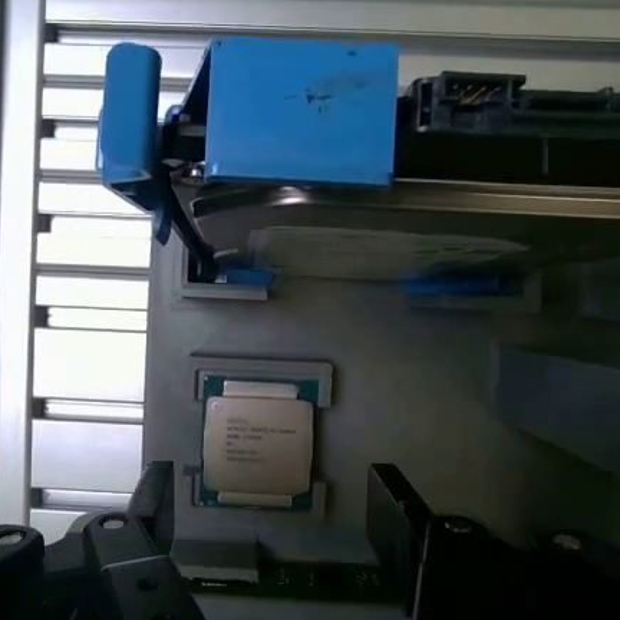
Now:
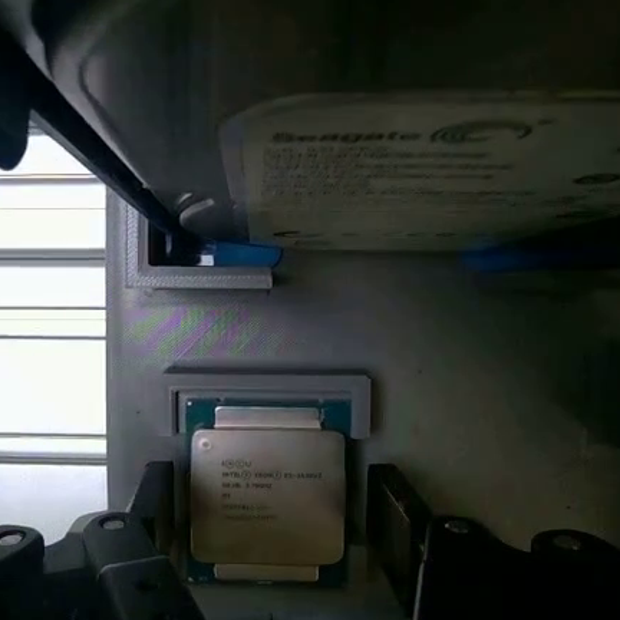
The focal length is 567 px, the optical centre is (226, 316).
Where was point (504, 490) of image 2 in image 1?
[425, 449]
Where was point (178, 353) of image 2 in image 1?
[199, 343]
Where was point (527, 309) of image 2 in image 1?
[444, 321]
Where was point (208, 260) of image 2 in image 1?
[223, 279]
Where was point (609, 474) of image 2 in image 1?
[498, 440]
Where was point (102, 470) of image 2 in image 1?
[138, 427]
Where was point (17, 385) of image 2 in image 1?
[79, 363]
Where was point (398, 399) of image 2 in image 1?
[352, 382]
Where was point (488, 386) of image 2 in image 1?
[416, 375]
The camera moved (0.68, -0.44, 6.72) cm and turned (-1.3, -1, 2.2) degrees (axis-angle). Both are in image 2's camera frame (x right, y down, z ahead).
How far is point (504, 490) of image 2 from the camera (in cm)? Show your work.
Same point in image 1: (425, 449)
Lens distortion: small
With the camera's turn undone = (425, 449) rotated by (1.3, 1, -2.2) degrees = (440, 428)
Shift in x = 440 - 504 = -64 px
Pixels from centre = 440 - 226 = 214 px
Depth = (focal length * move right - pixels from centre * move ahead) / shift = (567 * 0.68 - 214 * 6.72) / (-64) = (385.56 - 1438.08) / (-64) = -1052.52 / (-64) = 16.4 cm
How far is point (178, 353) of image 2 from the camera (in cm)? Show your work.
Same point in image 1: (199, 343)
Lens distortion: small
With the camera's turn undone = (199, 343) rotated by (1.3, 1, -2.2) degrees = (210, 331)
Shift in x = 210 - 178 = 32 px
Pixels from centre = 210 - 226 = -16 px
Depth = (focal length * move right - pixels from centre * move ahead) / shift = (567 * 0.68 - (-16) * 6.72) / 32 = (385.56 - (-107.52)) / 32 = 493.08 / 32 = 15.4 cm
